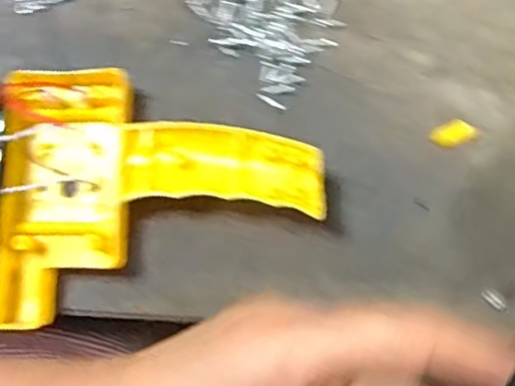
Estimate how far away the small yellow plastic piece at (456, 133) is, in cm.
32.6
